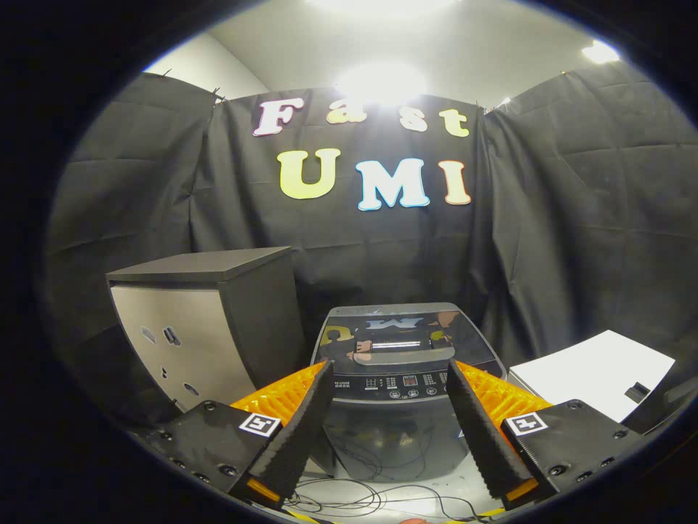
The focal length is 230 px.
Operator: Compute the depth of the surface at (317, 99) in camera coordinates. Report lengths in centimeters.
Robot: 107.6 cm.
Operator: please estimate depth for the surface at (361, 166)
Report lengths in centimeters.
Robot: 111.7 cm.
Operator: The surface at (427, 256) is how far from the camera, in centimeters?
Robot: 112.7 cm.
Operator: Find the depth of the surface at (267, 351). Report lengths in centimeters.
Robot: 37.1 cm.
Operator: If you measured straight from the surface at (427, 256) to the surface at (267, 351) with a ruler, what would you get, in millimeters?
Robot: 955 mm.
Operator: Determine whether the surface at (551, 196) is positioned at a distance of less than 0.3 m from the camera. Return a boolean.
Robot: False
